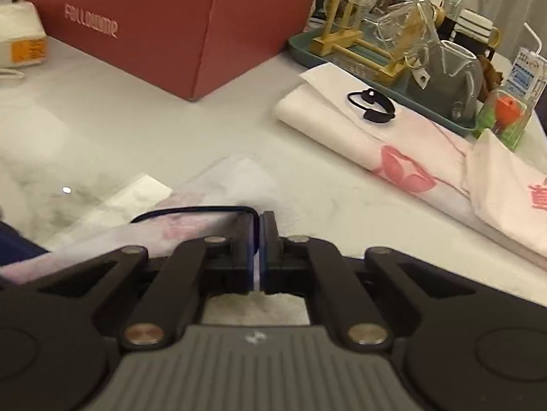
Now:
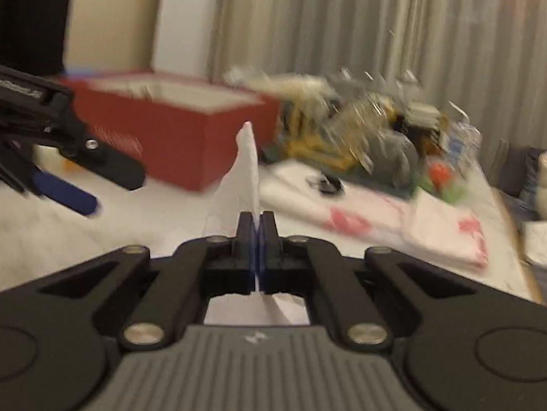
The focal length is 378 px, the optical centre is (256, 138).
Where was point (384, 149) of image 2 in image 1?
[445, 64]
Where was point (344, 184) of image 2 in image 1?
[396, 106]
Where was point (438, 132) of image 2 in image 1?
[492, 51]
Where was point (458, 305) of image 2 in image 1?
on the gripper
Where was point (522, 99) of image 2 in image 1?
out of view
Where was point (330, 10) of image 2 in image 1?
out of view
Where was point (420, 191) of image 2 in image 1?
[489, 134]
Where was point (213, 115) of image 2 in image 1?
out of view
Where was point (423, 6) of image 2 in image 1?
out of view
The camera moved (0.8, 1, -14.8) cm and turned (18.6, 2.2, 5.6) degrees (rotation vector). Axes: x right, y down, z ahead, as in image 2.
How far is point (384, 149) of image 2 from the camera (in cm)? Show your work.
Same point in image 1: (445, 64)
Lens distortion: too large to triangulate
Estimated depth ≈ 57.5 cm
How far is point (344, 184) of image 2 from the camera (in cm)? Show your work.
Same point in image 1: (396, 106)
Lens distortion: too large to triangulate
Estimated depth ≈ 52.4 cm
